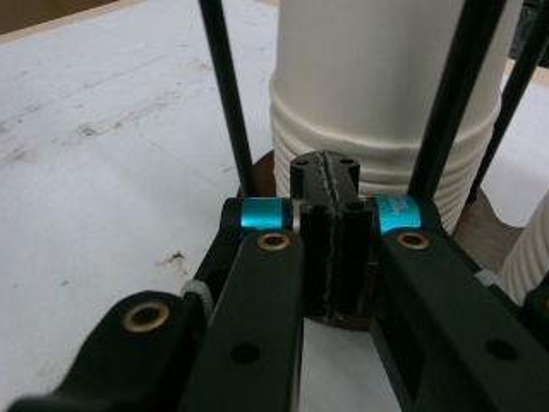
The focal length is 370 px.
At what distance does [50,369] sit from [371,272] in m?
0.113

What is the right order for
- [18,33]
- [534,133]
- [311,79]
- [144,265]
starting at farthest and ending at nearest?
1. [18,33]
2. [534,133]
3. [144,265]
4. [311,79]

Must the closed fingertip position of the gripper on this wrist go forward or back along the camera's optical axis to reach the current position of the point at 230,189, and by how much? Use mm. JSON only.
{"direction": "forward", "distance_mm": 71}

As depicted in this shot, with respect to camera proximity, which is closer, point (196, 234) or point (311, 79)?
point (311, 79)

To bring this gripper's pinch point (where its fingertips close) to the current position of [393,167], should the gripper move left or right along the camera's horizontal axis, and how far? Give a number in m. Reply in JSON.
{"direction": "right", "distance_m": 0.020}

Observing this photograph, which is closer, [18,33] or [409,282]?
[409,282]

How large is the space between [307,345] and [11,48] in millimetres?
349

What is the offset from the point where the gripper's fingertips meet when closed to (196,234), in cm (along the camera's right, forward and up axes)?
(-4.8, 5.1, -0.4)

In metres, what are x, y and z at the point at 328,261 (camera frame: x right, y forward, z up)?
(0.011, 0.077, -0.012)

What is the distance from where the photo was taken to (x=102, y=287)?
0.147m

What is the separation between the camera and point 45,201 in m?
0.183

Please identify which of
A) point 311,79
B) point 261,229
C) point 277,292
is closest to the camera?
point 277,292

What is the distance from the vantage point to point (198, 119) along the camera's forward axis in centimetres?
22.8

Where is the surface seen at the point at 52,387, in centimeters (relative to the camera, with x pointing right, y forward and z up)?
(-7.1, 12.1, -5.8)

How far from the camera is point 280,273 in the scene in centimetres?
5.8

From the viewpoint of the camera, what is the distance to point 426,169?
78 millimetres

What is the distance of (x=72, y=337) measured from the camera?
0.133 meters

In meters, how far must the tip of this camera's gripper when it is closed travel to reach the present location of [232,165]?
0.096

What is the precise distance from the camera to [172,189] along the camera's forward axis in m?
0.185

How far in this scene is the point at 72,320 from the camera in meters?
0.138

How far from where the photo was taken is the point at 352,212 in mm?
71

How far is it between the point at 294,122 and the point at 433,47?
4.8 centimetres

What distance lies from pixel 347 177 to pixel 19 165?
19.6cm

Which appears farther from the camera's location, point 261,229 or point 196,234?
point 196,234

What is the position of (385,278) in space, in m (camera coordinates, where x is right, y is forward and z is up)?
(0.020, 0.066, -0.013)

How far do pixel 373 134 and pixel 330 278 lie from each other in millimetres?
49
